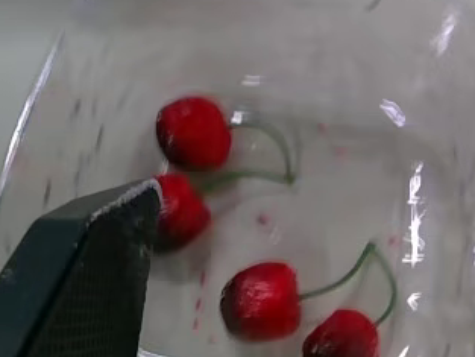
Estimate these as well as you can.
The depth at the stem at (266, 128) is 10 inches.
Seen from the camera, the red cherry at (191, 125) lies at a depth of 9 inches.
To fit around the red cherry at (191, 125), the fingers should spread 1 inch.
